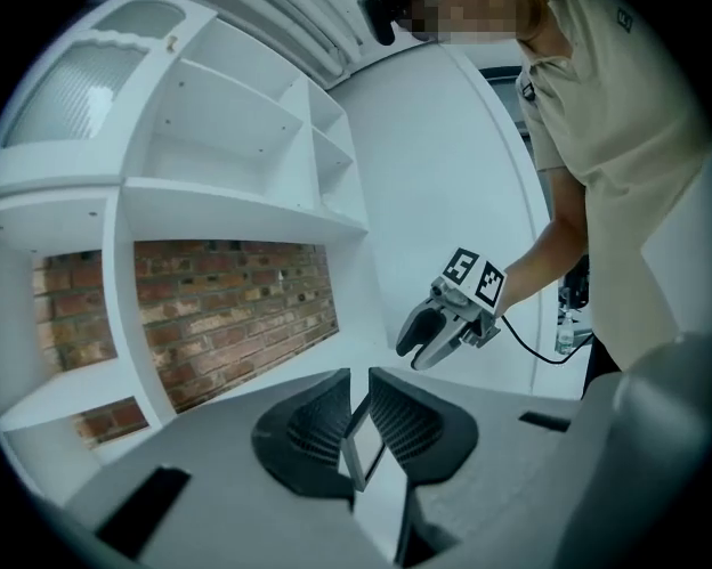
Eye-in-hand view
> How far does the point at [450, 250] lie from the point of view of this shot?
81.6 cm
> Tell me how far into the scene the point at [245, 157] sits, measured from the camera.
47.2 cm
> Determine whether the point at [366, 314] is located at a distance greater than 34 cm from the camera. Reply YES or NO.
YES
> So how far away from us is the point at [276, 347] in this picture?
62.5 cm
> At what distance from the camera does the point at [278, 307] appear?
66.1 cm
